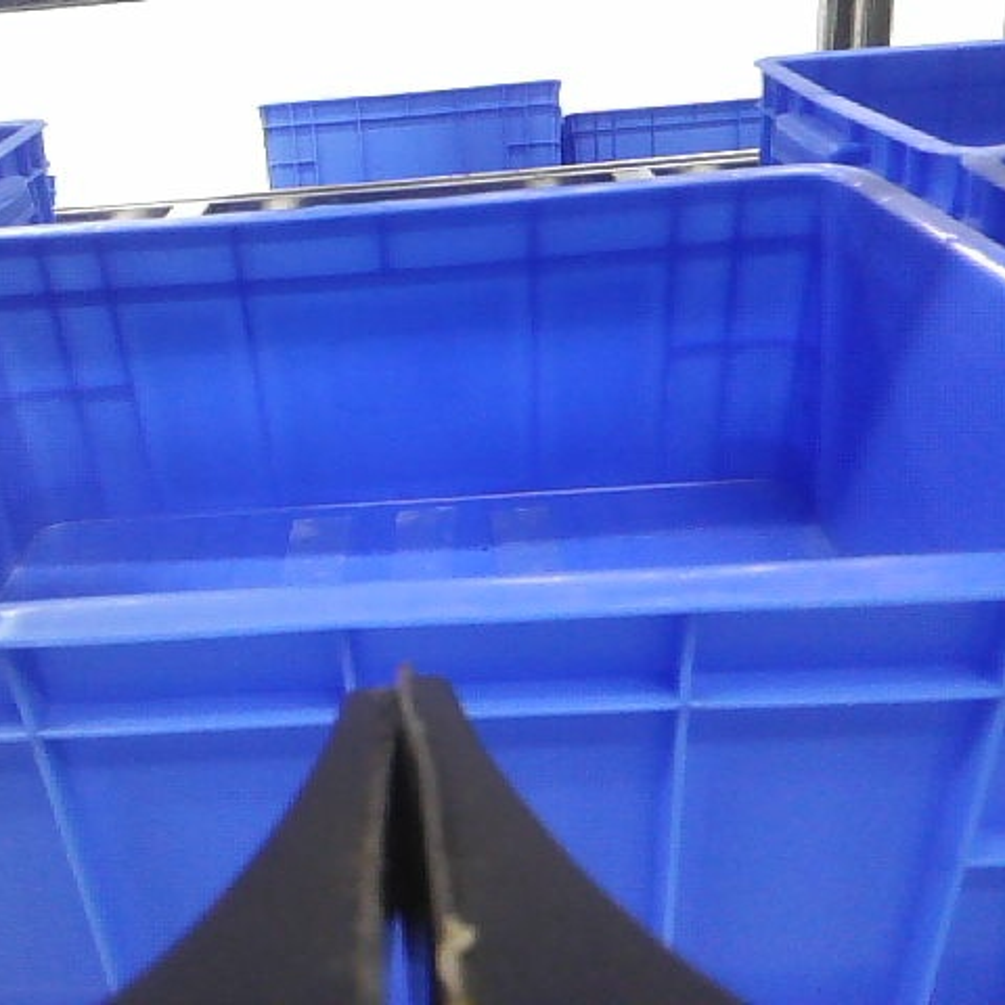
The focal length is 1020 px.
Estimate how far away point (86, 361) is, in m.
0.503
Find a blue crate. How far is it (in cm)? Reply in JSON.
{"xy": [503, 126], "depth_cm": 138.7}
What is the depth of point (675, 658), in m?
0.202
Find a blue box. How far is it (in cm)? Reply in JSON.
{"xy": [662, 130], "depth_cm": 163.4}
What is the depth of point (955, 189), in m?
0.462
